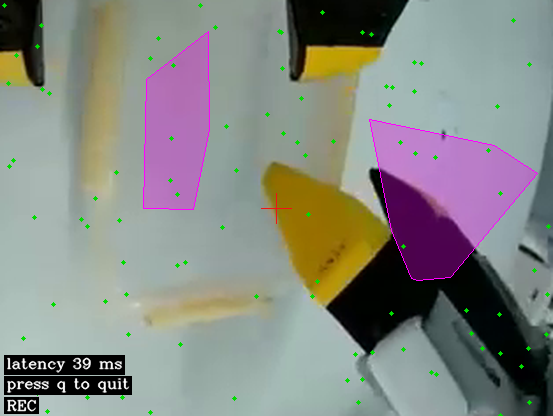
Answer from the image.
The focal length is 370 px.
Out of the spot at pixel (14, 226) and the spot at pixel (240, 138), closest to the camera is the spot at pixel (14, 226).
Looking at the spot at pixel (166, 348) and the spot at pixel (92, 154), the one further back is the spot at pixel (166, 348).
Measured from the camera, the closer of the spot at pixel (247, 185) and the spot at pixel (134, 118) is the spot at pixel (134, 118).
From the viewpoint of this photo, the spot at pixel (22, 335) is 17 cm away.
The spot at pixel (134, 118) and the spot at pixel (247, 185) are 9 cm apart.
